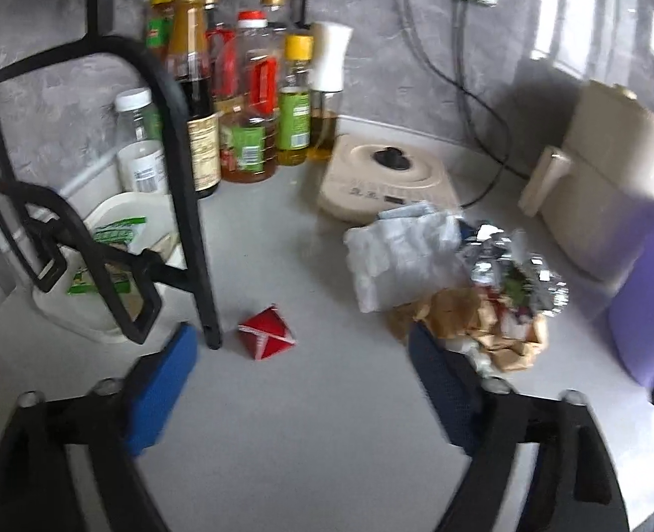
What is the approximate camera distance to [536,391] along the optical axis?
21.0 centimetres

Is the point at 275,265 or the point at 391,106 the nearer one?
the point at 275,265

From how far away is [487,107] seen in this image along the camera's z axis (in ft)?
1.357

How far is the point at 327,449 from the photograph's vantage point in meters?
0.171

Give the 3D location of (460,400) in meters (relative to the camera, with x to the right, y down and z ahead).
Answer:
(0.037, 0.037, 0.073)

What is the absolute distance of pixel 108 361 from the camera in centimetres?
18.0

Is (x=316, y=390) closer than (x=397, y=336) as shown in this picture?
Yes

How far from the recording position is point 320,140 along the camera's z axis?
1.414ft

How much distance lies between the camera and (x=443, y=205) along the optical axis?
0.348 metres

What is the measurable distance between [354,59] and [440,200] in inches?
10.37

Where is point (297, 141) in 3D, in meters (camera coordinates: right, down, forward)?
(-0.039, -0.172, 0.402)

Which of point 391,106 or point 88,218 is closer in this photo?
point 88,218

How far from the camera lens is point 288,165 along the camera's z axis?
16.69 inches

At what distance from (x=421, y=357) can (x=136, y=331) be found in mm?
159

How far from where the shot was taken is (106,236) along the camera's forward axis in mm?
224

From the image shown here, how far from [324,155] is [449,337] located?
0.338 meters

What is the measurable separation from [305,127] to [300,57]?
0.337 ft

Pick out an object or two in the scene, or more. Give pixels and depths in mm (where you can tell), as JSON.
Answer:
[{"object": "white wrapper", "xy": [401, 257], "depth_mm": 250}, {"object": "red folded wrapper", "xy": [265, 333], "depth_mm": 222}, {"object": "beige induction cooker", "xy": [381, 171], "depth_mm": 389}, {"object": "black wire rack", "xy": [185, 171]}, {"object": "purple bucket", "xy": [653, 292]}]
